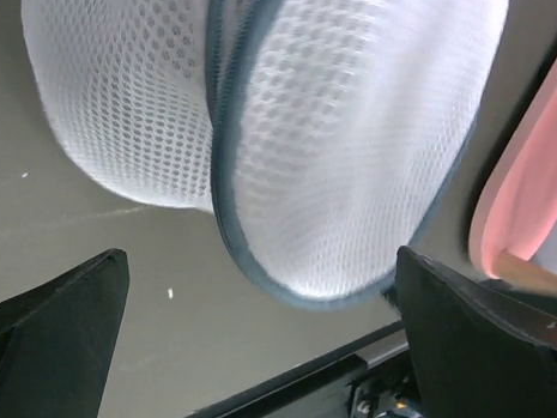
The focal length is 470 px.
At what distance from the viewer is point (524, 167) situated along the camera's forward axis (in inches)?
19.06

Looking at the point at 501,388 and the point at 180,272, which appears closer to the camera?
the point at 501,388

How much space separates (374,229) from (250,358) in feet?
0.771

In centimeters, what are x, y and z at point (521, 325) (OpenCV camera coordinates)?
(4.4, 2.1, 8.6)

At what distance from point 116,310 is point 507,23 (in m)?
0.426

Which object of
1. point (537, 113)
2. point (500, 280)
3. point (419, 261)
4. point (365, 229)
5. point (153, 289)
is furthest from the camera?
point (500, 280)

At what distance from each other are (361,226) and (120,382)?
0.217m

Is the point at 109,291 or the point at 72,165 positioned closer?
the point at 109,291

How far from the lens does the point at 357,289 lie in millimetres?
190

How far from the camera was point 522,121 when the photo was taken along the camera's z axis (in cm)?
47.6

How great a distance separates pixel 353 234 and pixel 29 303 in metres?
0.118

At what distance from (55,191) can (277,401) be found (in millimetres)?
296

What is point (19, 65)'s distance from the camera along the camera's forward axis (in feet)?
0.665

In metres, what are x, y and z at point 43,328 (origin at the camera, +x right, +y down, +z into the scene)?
(-0.046, 0.024, 0.090)

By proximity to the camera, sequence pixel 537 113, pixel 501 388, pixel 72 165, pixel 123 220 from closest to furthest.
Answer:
1. pixel 501 388
2. pixel 72 165
3. pixel 123 220
4. pixel 537 113

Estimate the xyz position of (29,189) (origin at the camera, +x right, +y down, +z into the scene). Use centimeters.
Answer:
(-12.4, -1.0, 22.6)

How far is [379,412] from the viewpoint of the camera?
53.9 centimetres

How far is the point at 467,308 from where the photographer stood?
9.6 cm

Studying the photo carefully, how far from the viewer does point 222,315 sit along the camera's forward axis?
0.344 meters

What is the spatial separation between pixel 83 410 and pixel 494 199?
45.2cm

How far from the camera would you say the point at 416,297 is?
0.424 feet

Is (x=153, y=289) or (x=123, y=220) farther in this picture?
(x=153, y=289)

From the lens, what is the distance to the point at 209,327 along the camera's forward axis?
1.117 feet
